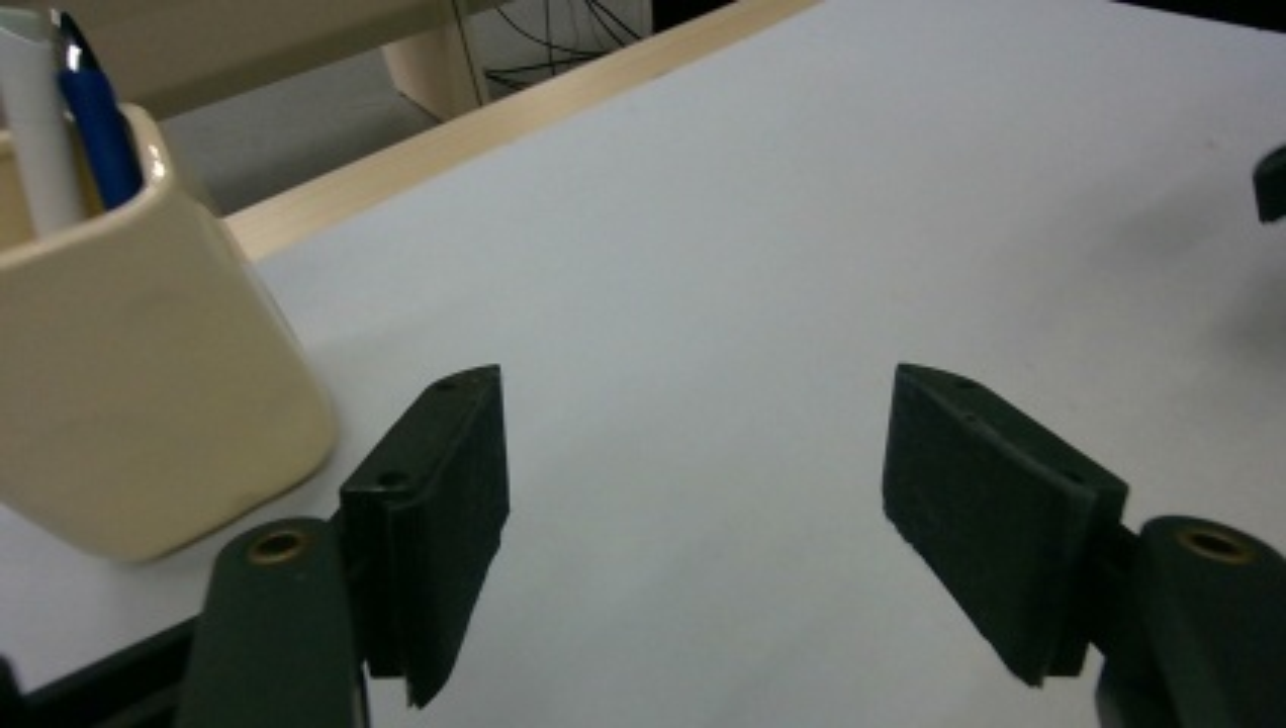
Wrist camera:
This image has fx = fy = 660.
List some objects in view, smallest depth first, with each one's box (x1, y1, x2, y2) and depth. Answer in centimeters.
1. beige ceramic cup: [0, 106, 337, 561]; 17.5 cm
2. blue pen: [52, 12, 143, 209]; 18.3 cm

